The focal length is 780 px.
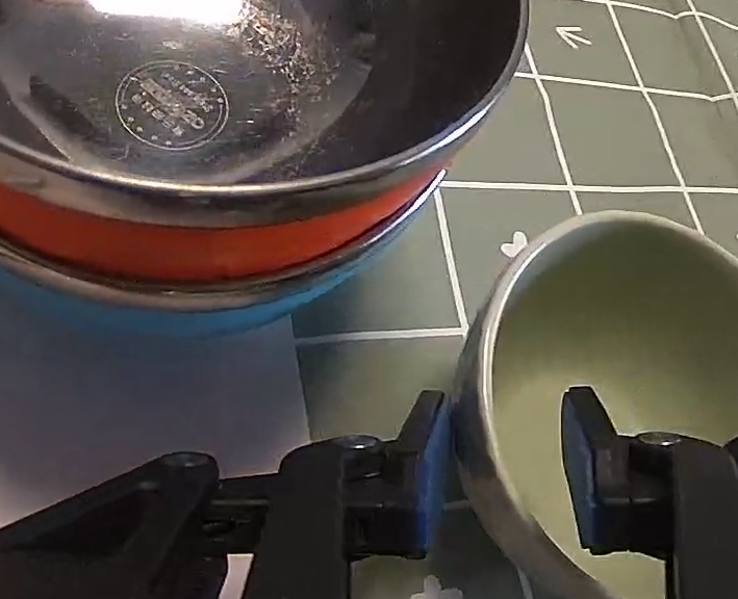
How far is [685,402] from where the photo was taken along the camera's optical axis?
18.9cm

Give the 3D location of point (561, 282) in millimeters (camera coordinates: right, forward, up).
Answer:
(46, 180, 4)

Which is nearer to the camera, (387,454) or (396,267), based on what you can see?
(387,454)

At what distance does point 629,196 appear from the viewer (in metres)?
0.253

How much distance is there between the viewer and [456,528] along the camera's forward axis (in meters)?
0.189

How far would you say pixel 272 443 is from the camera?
7.28 inches

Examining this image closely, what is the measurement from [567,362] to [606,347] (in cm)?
1.1

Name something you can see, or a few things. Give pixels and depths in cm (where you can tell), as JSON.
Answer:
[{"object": "small pale green bowl", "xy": [653, 331], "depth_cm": 19.0}, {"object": "orange-sided bowl", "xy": [189, 19]}]

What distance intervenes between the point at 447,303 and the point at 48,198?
0.135 metres

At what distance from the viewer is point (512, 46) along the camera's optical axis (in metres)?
0.126

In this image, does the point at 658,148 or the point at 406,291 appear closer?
the point at 406,291

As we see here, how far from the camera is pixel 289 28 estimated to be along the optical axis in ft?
0.553

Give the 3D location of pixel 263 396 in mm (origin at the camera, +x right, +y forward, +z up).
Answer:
(-26, 189, -24)

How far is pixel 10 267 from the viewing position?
4.64 inches

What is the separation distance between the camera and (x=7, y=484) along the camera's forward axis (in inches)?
6.37

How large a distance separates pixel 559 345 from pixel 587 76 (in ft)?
0.424

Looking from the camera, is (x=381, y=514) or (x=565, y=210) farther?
(x=565, y=210)

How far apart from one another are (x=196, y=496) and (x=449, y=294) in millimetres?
135
